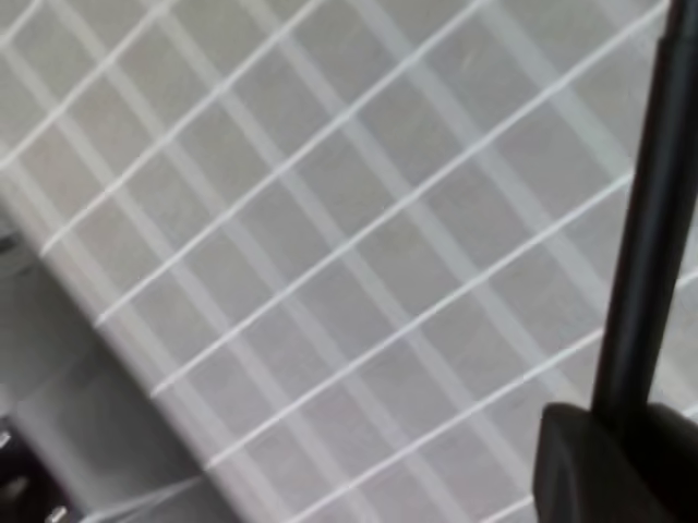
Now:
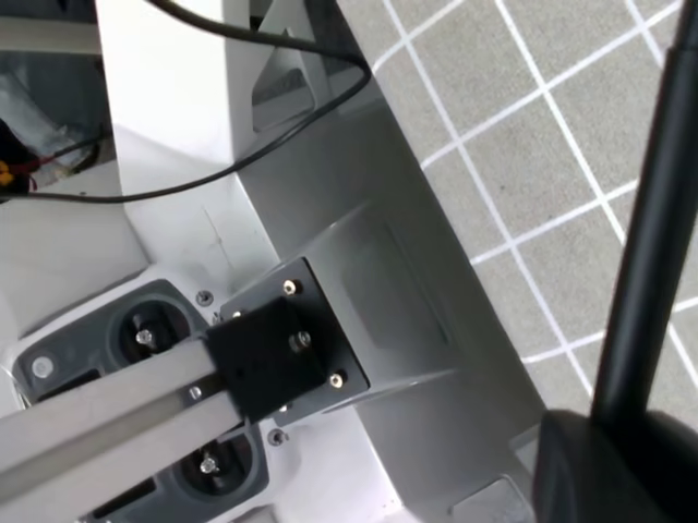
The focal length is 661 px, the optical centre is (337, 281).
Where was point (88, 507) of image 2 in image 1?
out of view
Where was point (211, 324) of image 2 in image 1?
out of view
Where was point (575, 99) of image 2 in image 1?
[197, 264]
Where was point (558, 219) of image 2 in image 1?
[204, 353]
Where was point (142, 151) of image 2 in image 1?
out of view
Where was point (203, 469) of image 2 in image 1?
out of view
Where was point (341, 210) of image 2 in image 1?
[75, 351]
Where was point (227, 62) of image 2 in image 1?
out of view
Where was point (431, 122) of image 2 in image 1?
[97, 288]
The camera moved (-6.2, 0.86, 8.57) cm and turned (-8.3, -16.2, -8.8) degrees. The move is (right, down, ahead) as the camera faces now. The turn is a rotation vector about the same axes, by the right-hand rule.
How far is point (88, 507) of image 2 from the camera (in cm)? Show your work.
In image 1: out of view, so can't triangulate
Depth ≈ 24.0 cm
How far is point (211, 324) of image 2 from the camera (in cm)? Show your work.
In image 1: out of view, so can't triangulate
Depth ≈ 45.6 cm
